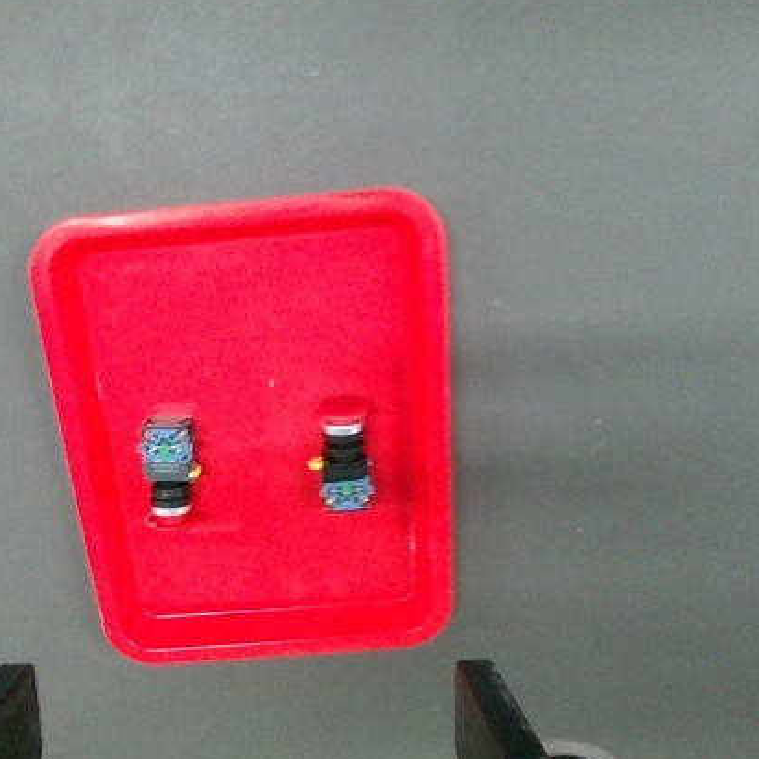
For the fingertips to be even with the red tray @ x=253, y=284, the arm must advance 33.1 centimetres.
